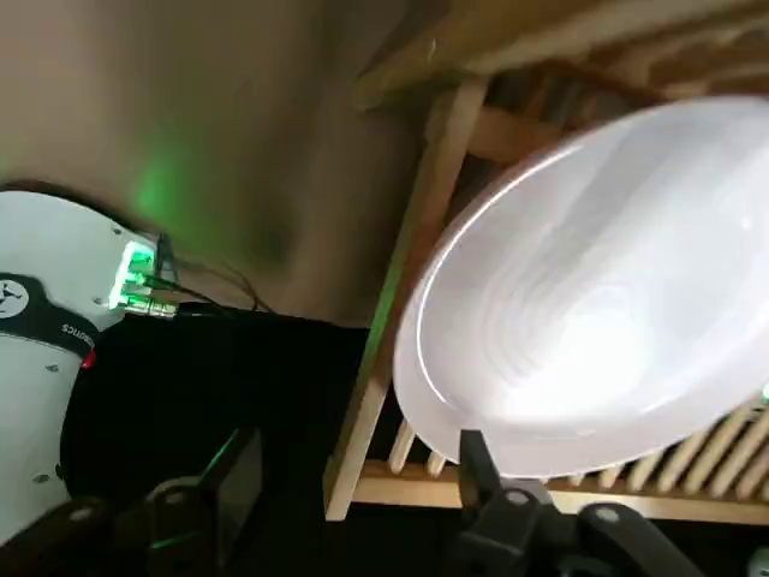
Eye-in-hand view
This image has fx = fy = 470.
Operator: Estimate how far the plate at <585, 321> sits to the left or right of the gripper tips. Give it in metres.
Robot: Right by 0.096 metres
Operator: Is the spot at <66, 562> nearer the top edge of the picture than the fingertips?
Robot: No
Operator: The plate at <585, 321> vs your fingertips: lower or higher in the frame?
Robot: Higher
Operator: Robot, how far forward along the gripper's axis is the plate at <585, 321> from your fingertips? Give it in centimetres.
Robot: Approximately 5.8 centimetres
